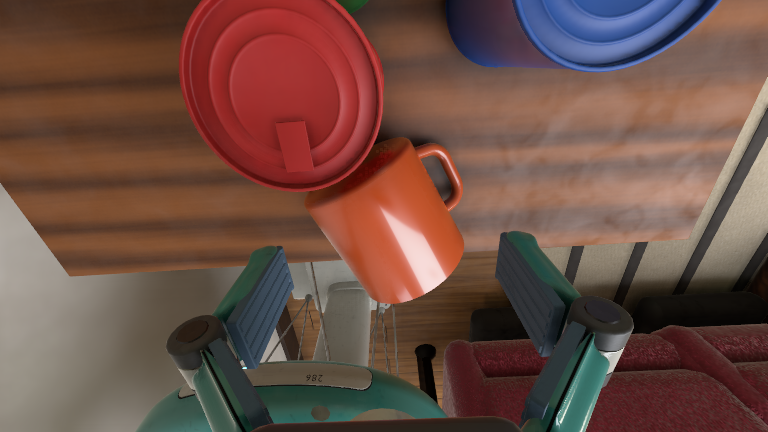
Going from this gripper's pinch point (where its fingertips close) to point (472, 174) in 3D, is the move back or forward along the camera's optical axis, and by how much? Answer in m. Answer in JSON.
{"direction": "forward", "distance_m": 0.144}

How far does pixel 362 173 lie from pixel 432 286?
99mm

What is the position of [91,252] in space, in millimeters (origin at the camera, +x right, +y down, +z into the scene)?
(-326, 41, 323)

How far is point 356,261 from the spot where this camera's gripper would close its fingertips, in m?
0.086

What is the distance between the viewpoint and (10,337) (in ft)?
1.400

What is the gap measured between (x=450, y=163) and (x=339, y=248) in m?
0.127

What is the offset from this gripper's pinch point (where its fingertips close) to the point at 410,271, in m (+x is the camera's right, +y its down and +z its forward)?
(0.016, 0.020, 0.076)

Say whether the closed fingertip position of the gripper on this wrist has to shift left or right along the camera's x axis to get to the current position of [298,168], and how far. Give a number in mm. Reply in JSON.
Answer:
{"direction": "left", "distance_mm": 46}

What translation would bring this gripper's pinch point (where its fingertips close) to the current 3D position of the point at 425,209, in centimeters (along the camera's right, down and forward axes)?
(2.6, -2.5, 7.2)

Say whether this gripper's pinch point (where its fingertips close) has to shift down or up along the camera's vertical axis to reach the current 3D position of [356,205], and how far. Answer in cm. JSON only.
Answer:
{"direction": "up", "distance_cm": 2.7}

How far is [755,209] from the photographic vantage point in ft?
3.755

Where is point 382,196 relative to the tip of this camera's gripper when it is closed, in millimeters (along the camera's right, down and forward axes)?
(-5, -33, 54)

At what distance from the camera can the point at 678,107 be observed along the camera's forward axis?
25.0 centimetres

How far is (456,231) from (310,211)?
0.117 m

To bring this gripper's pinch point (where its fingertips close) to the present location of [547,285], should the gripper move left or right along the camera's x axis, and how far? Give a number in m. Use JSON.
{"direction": "right", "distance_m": 0.051}

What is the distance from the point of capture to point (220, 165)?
0.905ft

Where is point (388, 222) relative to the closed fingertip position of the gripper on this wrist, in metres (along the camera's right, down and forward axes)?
(-0.001, -0.016, 0.060)

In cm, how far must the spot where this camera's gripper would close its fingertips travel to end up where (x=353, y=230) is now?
6.9

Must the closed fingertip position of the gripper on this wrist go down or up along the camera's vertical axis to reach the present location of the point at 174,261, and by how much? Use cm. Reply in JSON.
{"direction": "down", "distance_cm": 3.1}

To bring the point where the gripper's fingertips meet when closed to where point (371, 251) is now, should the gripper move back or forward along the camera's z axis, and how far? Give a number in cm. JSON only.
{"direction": "forward", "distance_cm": 7.0}
